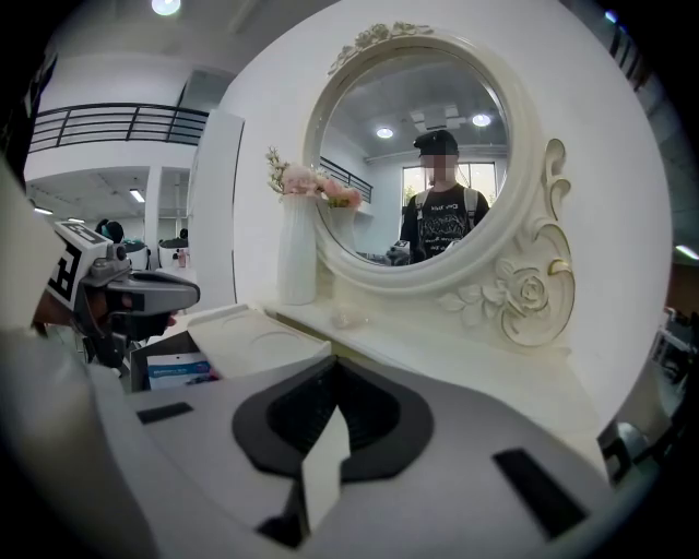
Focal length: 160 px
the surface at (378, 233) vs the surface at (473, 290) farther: the surface at (378, 233)
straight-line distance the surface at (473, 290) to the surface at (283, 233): 36 cm
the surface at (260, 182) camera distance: 59 cm
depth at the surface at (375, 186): 457 cm
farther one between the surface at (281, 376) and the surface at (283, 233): the surface at (283, 233)
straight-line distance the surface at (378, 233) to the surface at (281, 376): 505 cm
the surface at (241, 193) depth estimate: 78 cm
